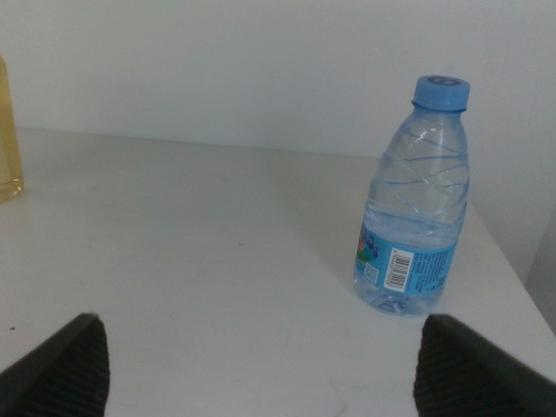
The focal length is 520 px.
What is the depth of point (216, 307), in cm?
38.1
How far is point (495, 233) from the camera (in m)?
0.703
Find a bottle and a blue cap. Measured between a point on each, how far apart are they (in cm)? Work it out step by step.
Bottle: pixel (417, 197), depth ≈ 34.3 cm
Blue cap: pixel (440, 94), depth ≈ 31.5 cm
Difference across the image ≈ 6.1 cm
Depth difference = 34.3 − 31.5 = 2.8 cm
Straight-line distance = √(difference across the image² + depth difference²) = √(6.1² + 2.8²) = 6.7 cm
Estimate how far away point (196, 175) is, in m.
0.570
